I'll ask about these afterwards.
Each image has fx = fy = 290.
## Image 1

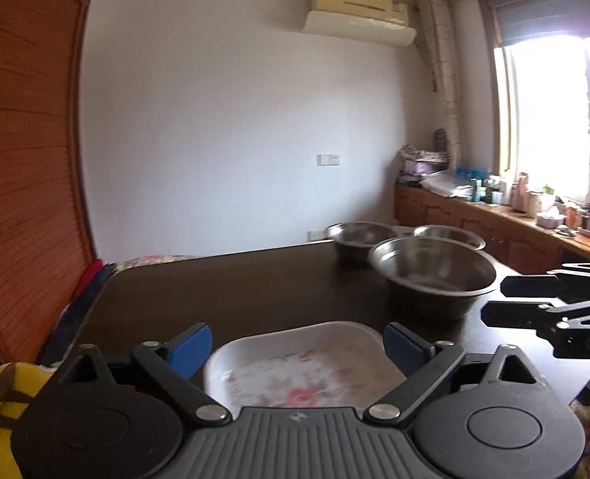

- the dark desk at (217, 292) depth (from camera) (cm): 37
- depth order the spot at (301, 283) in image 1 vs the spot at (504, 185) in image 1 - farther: spot at (504, 185) in image 1
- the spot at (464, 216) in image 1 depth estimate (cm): 153
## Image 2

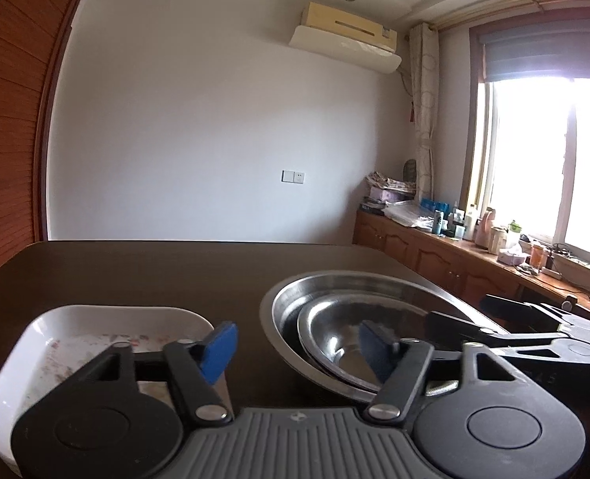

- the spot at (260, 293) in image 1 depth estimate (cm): 37
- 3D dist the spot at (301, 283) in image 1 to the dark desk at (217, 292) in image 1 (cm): 11
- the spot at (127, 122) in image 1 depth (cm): 170
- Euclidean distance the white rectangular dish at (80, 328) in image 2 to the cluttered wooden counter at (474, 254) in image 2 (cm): 149
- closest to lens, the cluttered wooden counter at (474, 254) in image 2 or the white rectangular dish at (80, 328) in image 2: white rectangular dish
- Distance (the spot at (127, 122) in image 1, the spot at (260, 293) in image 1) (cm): 196
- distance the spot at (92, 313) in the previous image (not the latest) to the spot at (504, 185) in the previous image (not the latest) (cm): 202
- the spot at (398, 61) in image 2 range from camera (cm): 184
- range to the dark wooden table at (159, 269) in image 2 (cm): 34
